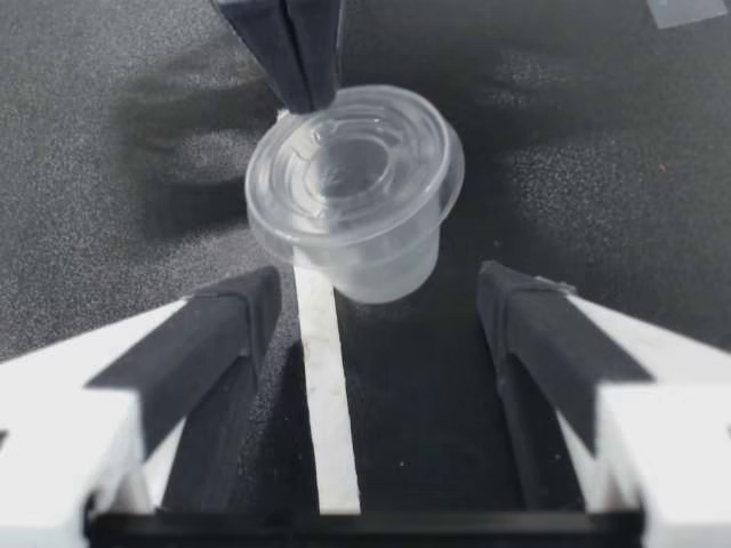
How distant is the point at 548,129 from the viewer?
18.1 cm

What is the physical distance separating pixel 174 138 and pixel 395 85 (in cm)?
6.0

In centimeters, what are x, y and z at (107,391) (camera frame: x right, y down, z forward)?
(-2.4, 1.0, 7.0)

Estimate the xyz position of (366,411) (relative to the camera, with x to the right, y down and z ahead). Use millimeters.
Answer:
(1, 28, 161)

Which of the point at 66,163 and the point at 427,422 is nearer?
the point at 427,422

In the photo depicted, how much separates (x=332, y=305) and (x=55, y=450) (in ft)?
0.366

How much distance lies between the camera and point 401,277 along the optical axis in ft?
0.528

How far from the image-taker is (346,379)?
16.4 centimetres

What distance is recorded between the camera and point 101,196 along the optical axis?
19.0cm

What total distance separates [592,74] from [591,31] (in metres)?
0.014

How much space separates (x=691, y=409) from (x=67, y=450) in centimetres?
5.5

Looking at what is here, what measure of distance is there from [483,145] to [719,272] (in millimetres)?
62

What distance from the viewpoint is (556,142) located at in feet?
0.588

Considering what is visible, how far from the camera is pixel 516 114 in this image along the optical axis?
0.184 meters

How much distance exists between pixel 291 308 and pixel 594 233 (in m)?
0.073

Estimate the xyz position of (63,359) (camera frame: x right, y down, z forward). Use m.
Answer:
(-0.032, 0.008, 0.079)

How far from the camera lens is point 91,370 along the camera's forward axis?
0.075m

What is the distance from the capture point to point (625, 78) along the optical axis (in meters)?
0.184

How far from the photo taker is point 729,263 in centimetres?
16.2
